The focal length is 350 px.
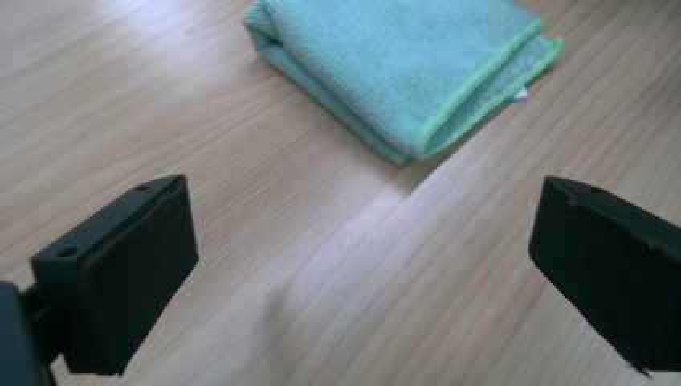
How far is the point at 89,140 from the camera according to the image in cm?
18.0

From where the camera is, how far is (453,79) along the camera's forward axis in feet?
0.514

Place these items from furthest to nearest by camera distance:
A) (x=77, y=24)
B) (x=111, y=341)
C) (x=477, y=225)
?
(x=77, y=24) > (x=477, y=225) > (x=111, y=341)

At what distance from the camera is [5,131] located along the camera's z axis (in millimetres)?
185

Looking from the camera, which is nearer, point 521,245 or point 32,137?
point 521,245

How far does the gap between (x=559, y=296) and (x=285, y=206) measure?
117 millimetres

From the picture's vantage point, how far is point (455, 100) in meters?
0.152

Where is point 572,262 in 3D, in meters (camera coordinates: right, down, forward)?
(0.052, 0.016, 0.078)

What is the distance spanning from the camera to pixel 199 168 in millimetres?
168

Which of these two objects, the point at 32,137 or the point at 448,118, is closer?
the point at 448,118

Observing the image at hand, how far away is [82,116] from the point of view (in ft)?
0.616

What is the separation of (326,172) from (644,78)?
0.175m

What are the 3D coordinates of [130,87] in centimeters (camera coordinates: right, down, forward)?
(-11.9, -6.0, 19.6)

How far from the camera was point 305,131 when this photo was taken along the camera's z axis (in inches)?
6.91

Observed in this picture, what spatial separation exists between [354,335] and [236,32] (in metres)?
0.185

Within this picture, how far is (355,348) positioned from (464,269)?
53 millimetres

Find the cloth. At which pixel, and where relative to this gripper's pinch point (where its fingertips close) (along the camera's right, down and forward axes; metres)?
(402, 65), offset (0.019, -0.062, 0.051)

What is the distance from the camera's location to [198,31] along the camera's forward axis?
215mm
